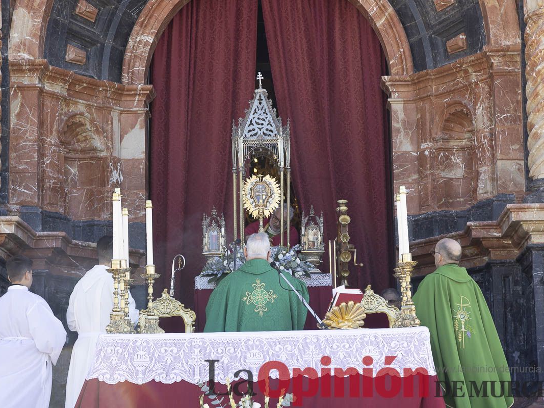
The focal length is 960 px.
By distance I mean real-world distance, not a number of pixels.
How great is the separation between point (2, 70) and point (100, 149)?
4.96ft

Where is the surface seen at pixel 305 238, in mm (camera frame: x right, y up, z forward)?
(335, -354, 9693)

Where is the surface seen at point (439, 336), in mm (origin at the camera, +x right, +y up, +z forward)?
(1248, -988, 7159)

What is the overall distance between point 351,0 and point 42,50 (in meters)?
3.65

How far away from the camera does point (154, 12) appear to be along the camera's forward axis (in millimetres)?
11161

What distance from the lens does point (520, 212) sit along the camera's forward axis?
337 inches

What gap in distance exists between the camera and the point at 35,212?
387 inches

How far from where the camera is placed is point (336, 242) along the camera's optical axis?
9.99m

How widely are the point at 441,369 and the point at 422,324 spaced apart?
411 mm

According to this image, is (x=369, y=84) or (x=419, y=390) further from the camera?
(x=369, y=84)

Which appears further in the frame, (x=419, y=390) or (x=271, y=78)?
(x=271, y=78)

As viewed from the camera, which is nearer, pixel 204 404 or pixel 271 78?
pixel 204 404

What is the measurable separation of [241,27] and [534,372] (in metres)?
5.37

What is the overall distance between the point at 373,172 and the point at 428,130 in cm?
80

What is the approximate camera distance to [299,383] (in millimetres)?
6058

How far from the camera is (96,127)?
35.5ft

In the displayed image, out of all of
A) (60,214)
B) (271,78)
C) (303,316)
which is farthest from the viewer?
(271,78)

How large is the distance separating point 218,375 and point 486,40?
5.75 m

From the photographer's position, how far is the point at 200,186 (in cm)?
1111

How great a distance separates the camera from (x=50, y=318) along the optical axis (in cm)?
716

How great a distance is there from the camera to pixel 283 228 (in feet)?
32.6

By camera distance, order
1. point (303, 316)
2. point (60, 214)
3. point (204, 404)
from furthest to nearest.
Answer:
point (60, 214) → point (303, 316) → point (204, 404)

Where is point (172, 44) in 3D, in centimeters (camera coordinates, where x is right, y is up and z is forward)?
(-119, 191, 1140)
